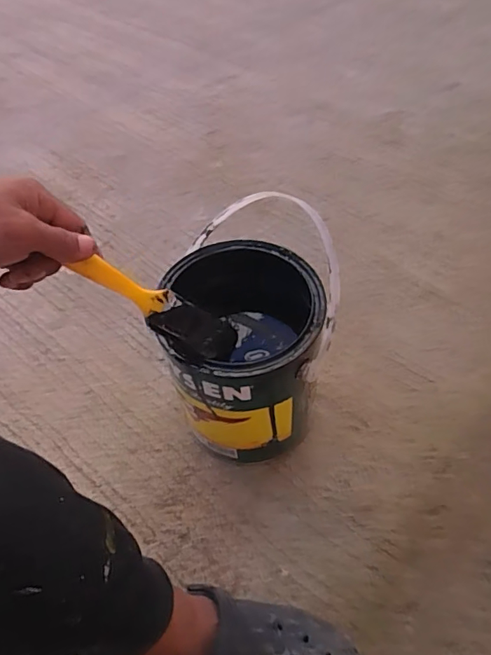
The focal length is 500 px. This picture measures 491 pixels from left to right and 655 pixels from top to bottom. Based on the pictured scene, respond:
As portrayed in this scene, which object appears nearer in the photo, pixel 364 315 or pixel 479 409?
pixel 479 409

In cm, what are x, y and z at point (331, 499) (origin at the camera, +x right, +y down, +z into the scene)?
(9.7, 19.5, 56.4)

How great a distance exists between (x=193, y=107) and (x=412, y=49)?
511mm

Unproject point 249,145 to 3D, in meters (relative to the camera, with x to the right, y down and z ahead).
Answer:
(0.008, -0.344, 0.938)

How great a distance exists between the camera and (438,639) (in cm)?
49.7

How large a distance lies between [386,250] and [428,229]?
85mm

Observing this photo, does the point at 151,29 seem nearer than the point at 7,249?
No

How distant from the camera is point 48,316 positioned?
0.739m

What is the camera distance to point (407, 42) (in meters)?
1.118

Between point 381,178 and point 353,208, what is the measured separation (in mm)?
93

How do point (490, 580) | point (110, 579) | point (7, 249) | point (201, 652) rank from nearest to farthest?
point (110, 579) < point (7, 249) < point (201, 652) < point (490, 580)

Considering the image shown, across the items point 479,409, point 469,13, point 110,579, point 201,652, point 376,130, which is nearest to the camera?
point 110,579

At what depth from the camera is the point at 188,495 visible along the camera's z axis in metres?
0.576

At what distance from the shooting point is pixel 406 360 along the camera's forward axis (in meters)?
0.663

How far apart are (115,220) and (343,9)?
0.849m

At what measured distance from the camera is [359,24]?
1.180 metres

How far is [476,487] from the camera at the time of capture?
57.3 centimetres

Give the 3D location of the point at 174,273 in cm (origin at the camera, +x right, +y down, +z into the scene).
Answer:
(-7.3, -5.5, 50.8)

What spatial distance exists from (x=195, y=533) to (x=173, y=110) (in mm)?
827

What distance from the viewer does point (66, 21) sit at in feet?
4.179

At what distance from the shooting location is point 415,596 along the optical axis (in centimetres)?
51.3

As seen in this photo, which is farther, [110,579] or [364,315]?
[364,315]

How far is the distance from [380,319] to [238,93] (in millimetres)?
624
